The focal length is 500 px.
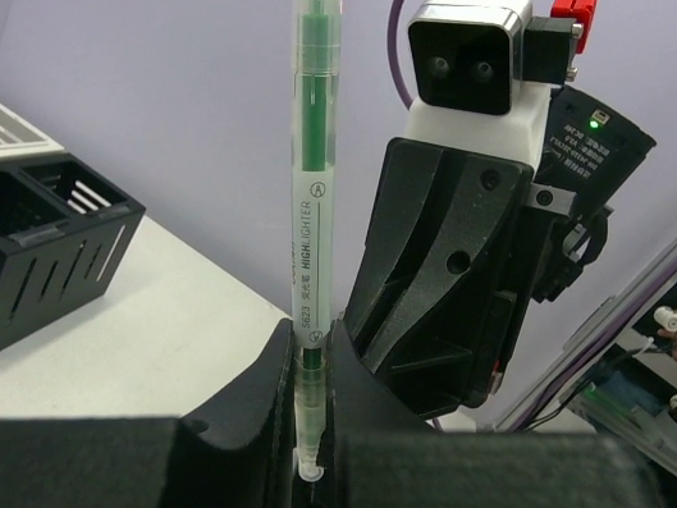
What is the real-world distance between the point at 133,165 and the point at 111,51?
17.8 cm

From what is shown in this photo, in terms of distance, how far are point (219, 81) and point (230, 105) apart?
3.9cm

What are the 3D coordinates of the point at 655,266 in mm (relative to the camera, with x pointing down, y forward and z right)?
(18, 685, 440)

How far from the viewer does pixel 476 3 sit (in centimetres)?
18.6

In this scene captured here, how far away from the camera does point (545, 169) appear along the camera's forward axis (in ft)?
0.827

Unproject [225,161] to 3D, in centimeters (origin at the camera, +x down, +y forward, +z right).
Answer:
(-14.6, 79.9, -17.9)

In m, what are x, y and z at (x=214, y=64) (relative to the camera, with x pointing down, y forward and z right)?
(-0.287, 0.764, -0.188)

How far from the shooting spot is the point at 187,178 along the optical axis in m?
0.819

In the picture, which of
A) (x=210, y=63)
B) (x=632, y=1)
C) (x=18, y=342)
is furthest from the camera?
(x=210, y=63)

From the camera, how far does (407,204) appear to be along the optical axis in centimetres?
19.5

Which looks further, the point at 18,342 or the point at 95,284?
the point at 95,284

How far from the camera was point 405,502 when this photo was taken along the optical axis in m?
0.031

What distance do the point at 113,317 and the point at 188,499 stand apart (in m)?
0.582

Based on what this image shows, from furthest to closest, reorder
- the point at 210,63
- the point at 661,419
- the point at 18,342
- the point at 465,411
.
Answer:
the point at 661,419, the point at 465,411, the point at 210,63, the point at 18,342

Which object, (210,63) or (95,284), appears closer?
(95,284)

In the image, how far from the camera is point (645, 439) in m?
1.253

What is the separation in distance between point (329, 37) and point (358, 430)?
7.6 centimetres

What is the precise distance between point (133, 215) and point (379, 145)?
368mm

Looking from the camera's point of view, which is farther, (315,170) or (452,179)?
(452,179)

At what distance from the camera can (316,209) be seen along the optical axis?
118 millimetres

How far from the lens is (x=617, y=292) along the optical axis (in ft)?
2.369

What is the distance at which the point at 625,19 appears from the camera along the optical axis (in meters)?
0.638

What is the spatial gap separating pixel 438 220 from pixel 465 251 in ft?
0.068
